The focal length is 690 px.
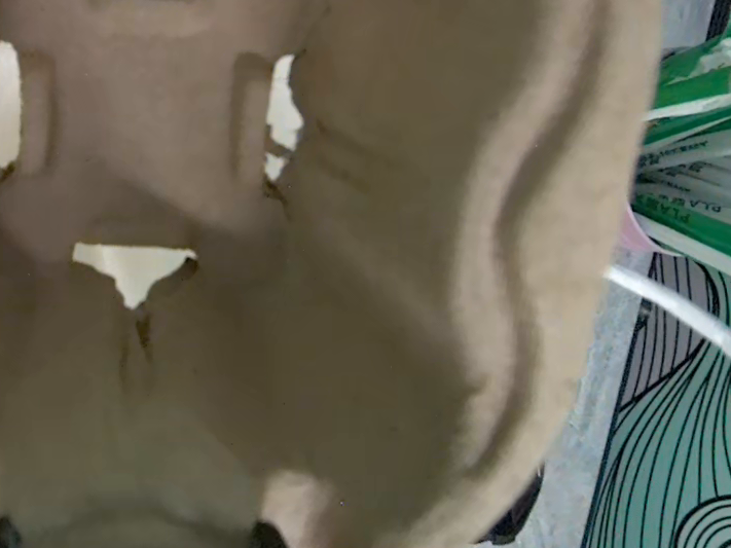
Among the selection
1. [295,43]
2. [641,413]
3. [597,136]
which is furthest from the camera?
[641,413]

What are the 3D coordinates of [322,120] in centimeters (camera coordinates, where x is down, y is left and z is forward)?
(-2.1, 0.7, 10.7)

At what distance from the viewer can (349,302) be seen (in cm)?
10.9

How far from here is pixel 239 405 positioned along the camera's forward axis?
108 millimetres

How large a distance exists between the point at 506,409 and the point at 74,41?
75 mm

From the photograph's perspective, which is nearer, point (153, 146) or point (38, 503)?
point (38, 503)

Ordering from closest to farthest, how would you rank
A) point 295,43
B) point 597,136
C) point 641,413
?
1. point 597,136
2. point 295,43
3. point 641,413

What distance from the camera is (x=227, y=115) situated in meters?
0.108

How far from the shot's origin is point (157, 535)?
0.304ft

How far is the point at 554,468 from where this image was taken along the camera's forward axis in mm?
692

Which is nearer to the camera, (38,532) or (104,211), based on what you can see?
(38,532)

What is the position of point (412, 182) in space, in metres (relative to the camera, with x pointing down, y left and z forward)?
(-0.011, -0.005, 0.096)

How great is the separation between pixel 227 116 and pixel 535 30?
4.7 cm

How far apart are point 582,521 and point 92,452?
2.241ft

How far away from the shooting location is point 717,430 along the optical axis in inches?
29.88

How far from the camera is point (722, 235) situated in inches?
16.76

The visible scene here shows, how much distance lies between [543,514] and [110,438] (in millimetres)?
638

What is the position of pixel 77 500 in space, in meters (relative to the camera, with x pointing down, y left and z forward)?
(0.028, 0.037, 0.089)

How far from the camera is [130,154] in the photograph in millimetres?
107

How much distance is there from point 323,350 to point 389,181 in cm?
2.7

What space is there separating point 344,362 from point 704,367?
723 mm

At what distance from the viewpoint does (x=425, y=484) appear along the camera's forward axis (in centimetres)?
10.0

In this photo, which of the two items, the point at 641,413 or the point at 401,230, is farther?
the point at 641,413
